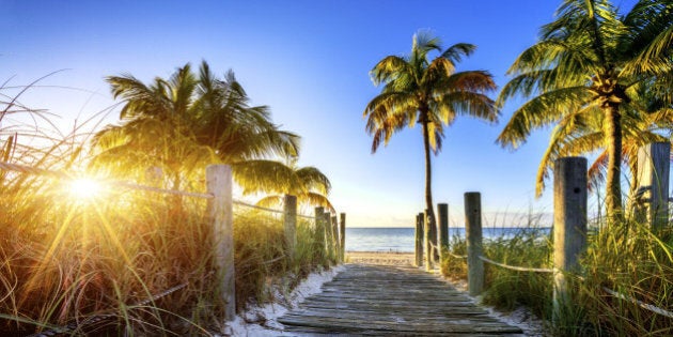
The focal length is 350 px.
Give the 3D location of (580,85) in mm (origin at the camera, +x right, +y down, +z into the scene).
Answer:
(7133, -2435, 10211)

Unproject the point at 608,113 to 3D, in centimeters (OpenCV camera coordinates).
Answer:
(643, -129, 827)

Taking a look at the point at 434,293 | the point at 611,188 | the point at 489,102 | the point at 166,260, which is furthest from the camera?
the point at 489,102

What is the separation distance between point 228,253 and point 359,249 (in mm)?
33058

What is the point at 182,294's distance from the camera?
2.27m

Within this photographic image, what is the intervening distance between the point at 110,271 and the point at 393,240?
156 ft

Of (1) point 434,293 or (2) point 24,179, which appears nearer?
(2) point 24,179

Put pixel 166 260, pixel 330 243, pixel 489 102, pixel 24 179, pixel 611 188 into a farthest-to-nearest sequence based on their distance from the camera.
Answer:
pixel 489 102 > pixel 330 243 > pixel 611 188 > pixel 166 260 > pixel 24 179

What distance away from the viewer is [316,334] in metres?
2.83

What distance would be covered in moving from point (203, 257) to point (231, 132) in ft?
30.0

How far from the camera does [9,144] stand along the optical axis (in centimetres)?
166

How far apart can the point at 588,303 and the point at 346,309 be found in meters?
2.09

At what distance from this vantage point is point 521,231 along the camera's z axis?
4.34 metres

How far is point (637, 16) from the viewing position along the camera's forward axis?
8047mm

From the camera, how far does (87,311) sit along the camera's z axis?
1.69 metres

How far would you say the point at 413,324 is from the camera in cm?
308

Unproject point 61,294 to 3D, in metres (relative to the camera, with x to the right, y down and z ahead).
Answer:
(-1.26, 0.58, 1.60)

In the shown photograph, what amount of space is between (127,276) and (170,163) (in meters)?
1.43

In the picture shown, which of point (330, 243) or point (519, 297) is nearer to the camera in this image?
point (519, 297)

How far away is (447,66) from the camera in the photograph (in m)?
11.5

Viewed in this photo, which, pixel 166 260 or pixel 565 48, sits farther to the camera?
pixel 565 48

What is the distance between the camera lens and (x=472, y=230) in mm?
4762

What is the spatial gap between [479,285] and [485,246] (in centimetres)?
75
